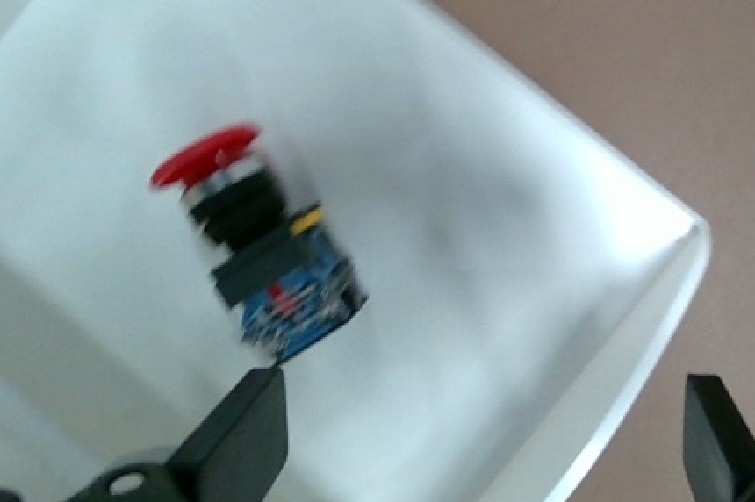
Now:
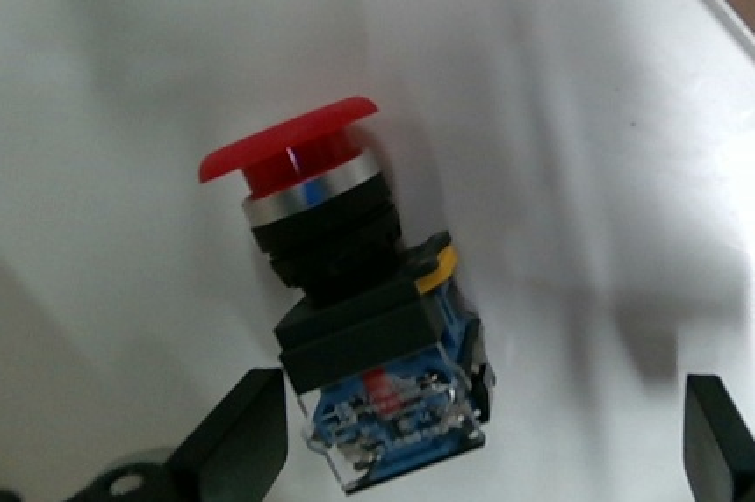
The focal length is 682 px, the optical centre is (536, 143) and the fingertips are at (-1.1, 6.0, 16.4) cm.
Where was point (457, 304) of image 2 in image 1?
[330, 244]
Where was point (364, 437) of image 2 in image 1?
[275, 331]
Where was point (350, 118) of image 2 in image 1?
[242, 137]
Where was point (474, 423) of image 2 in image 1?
[343, 309]
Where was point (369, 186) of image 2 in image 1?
[258, 175]
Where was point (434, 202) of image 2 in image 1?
[309, 185]
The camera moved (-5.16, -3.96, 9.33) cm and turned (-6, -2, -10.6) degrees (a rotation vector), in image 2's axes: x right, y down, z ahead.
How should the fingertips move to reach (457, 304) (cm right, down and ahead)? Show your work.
Match in image 1: (330, 244)
Lens distortion: small
Corrected for the turn = (330, 244) rotated by (6, 2, 10.6) degrees = (349, 135)
Disparity in y = 135 − 304 = -169 px
Pixels from centre = 135 − 143 = -8 px
Depth = (focal length × move down − pixels from centre × move ahead) ÷ disparity = (682 × (-3.96) − (-8) × 9.33) ÷ (-169) = (-2700.72 − (-74.64)) ÷ (-169) = -2626.08 ÷ (-169) = 15.5 cm
Right of the camera = (x − centre x) × depth ÷ focal length = (457 − 536) × 15.5 ÷ 682 = -1.8 cm
Down from the camera = (y − centre y) × depth ÷ focal length = (304 − 143) × 15.5 ÷ 682 = 3.7 cm
Offset = (right, down, depth) − fingertips = (-1.8, 3.7, 15.5) − (-1.1, 6.0, 16.4) = (-0.7, -2.3, -0.9) cm
Between the fingers? no
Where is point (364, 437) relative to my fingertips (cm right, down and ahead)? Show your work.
Match in image 1: (275, 331)
Lens distortion: small
Corrected for the turn = (275, 331) rotated by (6, 2, 10.6) degrees = (284, 208)
Disparity in y = 208 − 437 = -229 px
Pixels from centre = 208 − 143 = 65 px
Depth = (focal length × move down − pixels from centre × move ahead) ÷ disparity = (682 × (-3.96) − 65 × 9.33) ÷ (-229) = (-2700.72 − 606.45) ÷ (-229) = -3307.17 ÷ (-229) = 14.4 cm
Right of the camera = (x − centre x) × depth ÷ focal length = (364 − 536) × 14.4 ÷ 682 = -3.6 cm
Down from the camera = (y − centre y) × depth ÷ focal length = (437 − 143) × 14.4 ÷ 682 = 6.2 cm
Offset = (right, down, depth) − fingertips = (-3.6, 6.2, 14.4) − (-1.1, 6.0, 16.4) = (-2.5, 0.2, -2.0) cm
Between the fingers? maybe
